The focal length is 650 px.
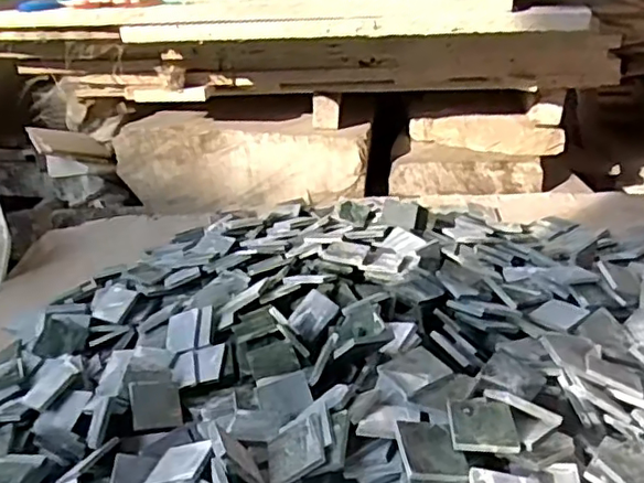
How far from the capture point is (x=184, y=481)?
51.0cm

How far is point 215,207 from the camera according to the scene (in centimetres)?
111.1

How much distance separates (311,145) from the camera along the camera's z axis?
1067 millimetres

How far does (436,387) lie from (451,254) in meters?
0.322

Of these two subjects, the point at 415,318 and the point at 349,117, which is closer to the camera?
the point at 415,318

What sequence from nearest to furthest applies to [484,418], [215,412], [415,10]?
[484,418] < [215,412] < [415,10]

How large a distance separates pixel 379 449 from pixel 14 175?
3.448 ft

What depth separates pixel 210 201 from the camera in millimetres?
1131

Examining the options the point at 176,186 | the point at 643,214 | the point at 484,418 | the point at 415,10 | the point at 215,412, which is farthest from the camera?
the point at 176,186

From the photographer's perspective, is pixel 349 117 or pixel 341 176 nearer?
pixel 341 176

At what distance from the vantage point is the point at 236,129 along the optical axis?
3.530 ft

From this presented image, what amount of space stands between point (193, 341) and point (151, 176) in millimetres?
490

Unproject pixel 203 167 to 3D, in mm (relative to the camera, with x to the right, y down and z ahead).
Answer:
(-202, -127, 1104)

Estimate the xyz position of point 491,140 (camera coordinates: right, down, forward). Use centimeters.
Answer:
(29.3, -17.5, 112.1)

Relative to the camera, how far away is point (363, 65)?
98.7 centimetres

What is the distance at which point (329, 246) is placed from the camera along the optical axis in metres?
0.794

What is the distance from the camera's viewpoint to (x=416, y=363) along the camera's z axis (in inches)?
22.44

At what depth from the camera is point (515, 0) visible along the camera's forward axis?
752mm

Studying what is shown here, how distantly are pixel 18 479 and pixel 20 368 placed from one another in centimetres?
18.4

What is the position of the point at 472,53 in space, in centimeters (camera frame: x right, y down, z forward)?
(21.9, -27.4, 94.2)

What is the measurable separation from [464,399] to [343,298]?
0.748 feet

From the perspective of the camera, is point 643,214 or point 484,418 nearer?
point 484,418

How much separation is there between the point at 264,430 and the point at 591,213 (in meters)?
0.679
